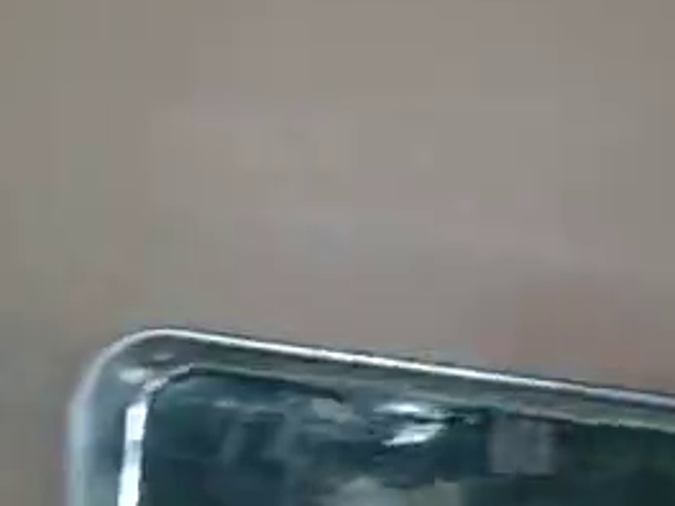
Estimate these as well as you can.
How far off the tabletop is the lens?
It's 284 mm up.
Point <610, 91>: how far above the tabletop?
It's 0 mm up.
